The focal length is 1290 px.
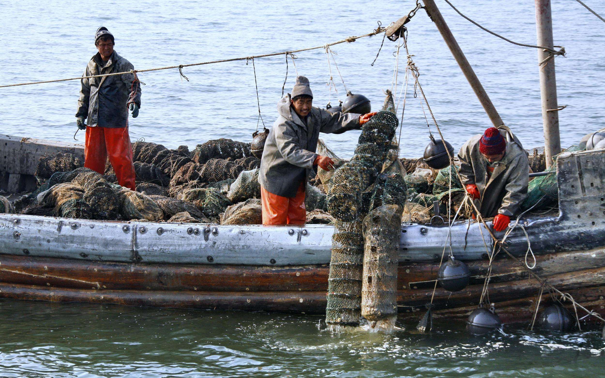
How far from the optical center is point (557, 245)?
10.8m

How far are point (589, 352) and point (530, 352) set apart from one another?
1.53ft

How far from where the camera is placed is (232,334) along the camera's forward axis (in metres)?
11.5

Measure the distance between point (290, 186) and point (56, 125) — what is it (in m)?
23.4

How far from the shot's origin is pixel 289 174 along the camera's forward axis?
12.2m

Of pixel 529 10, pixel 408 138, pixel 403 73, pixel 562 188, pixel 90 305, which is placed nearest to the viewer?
pixel 562 188

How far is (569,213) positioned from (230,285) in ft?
10.9

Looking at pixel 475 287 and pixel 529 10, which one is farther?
pixel 529 10

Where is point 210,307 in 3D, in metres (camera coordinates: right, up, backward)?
(-0.89, -1.14, -12.45)

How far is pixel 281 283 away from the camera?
11898 millimetres

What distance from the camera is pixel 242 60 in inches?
2112

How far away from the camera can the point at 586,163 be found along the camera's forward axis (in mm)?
10641

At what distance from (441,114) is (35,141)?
18295 mm

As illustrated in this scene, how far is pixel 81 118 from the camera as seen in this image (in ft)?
52.1

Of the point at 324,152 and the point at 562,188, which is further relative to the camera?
the point at 324,152

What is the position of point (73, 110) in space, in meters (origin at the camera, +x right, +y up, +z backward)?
(-6.82, 2.34, -38.25)

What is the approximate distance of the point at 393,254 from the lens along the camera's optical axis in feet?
35.7

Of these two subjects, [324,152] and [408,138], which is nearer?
[324,152]

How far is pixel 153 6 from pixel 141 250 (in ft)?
185

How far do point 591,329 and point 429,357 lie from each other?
1.55 m

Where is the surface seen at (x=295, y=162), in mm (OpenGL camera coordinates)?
(-64, 240, -11539)

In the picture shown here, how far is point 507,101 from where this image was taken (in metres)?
37.8

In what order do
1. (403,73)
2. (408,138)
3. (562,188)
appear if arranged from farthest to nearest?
(403,73) > (408,138) > (562,188)
